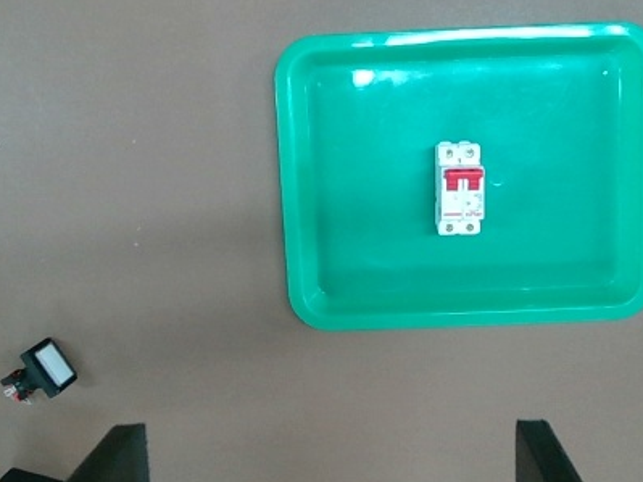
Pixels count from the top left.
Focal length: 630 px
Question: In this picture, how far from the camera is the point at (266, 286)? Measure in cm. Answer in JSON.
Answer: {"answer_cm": 60}

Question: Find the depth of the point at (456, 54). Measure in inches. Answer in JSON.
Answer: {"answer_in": 21}

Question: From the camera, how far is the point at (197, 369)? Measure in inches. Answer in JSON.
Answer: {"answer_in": 25}

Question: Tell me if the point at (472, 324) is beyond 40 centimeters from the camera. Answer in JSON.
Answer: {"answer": true}

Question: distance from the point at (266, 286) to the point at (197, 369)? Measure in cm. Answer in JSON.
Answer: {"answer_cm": 11}

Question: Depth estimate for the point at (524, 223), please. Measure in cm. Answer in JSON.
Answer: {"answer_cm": 57}

